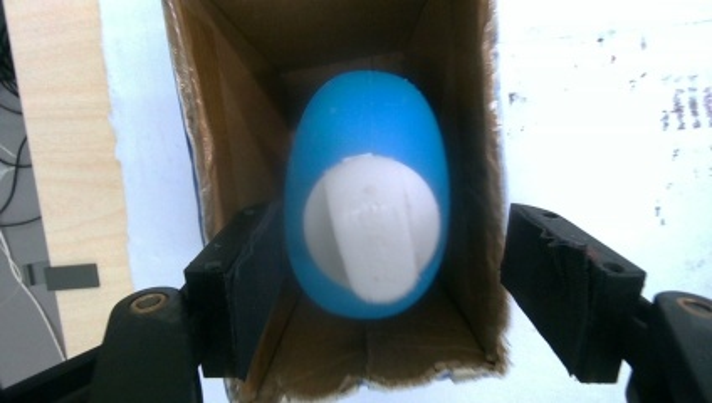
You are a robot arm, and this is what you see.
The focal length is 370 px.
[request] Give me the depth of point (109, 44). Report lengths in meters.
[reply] 0.281 m
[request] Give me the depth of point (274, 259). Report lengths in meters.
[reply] 0.093 m
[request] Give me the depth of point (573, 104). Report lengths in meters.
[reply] 0.274 m
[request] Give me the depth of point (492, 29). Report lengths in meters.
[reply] 0.113 m
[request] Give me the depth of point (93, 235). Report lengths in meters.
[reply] 0.307 m
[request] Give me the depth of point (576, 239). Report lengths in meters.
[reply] 0.076 m
